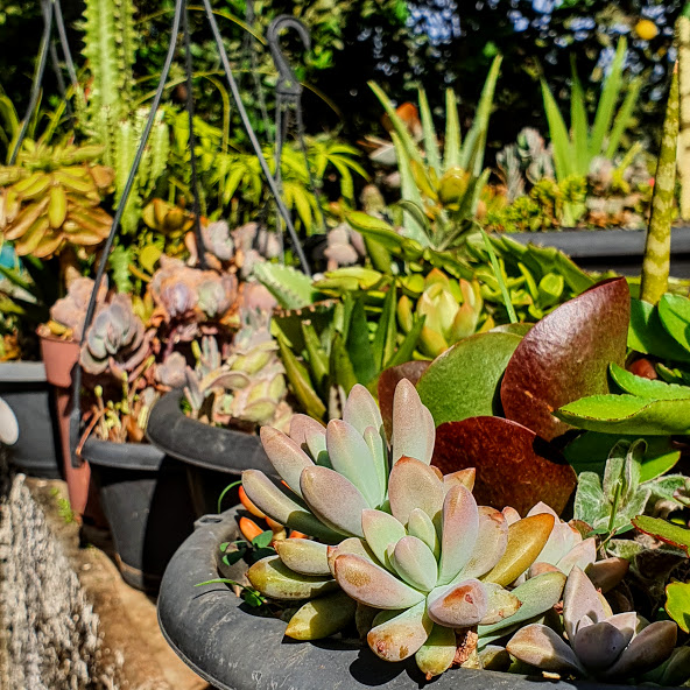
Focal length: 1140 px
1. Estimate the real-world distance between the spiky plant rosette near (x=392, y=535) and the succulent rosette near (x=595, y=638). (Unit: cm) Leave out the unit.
8.6
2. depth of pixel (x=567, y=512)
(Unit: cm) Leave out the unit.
53.3
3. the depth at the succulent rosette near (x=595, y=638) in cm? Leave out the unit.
43.5
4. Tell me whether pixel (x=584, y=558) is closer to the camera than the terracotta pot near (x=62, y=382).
yes
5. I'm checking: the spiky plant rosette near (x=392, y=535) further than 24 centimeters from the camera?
yes
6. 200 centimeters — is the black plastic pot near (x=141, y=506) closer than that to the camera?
yes
